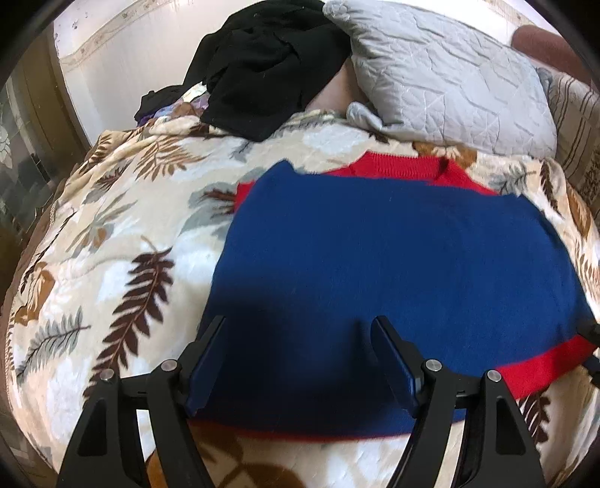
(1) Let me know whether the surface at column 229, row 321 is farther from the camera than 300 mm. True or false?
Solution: False.
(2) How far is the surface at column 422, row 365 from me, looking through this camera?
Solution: 71 mm.
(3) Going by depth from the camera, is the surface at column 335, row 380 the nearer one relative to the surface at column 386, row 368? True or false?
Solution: False.
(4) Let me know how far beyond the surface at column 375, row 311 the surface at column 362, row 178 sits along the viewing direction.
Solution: 94 mm.
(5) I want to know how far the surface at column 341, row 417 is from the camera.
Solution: 107 mm.
